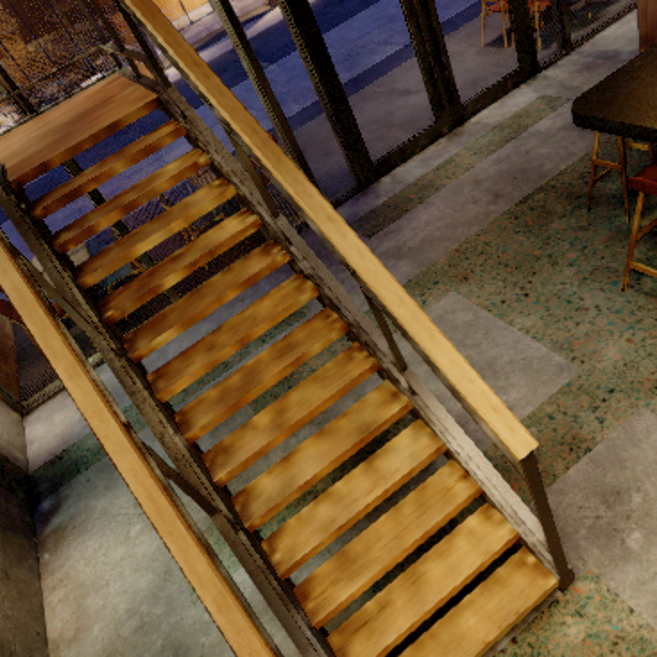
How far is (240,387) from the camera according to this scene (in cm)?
333

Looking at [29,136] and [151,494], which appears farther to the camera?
[29,136]

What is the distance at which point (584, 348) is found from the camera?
12.8 feet

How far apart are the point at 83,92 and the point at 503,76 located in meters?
4.93

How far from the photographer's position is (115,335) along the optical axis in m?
3.53

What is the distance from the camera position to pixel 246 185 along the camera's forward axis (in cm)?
355

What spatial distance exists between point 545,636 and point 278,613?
1.34 m

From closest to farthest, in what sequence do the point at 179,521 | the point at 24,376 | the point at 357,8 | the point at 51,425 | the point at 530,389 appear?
the point at 179,521 < the point at 530,389 < the point at 51,425 < the point at 24,376 < the point at 357,8

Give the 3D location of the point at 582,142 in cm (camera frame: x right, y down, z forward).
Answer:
(268, -193, 586)

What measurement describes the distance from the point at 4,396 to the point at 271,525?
12.4 ft

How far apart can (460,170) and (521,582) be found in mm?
4818

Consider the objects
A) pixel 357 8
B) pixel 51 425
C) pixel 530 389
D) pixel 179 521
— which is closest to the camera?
pixel 179 521

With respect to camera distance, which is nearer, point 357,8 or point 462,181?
point 462,181

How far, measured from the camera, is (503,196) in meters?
5.74

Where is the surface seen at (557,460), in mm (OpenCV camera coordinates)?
(1429, 826, 3365)

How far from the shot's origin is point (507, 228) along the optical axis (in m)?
5.31

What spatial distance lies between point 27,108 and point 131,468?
4.36 metres

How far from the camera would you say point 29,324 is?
2.45 m

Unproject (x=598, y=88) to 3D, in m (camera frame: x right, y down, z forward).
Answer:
(1.95, -1.70, 4.01)

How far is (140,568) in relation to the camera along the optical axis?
4.19m

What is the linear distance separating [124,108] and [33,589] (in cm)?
351

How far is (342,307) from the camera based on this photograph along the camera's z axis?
337 cm

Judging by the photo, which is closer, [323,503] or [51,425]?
[323,503]
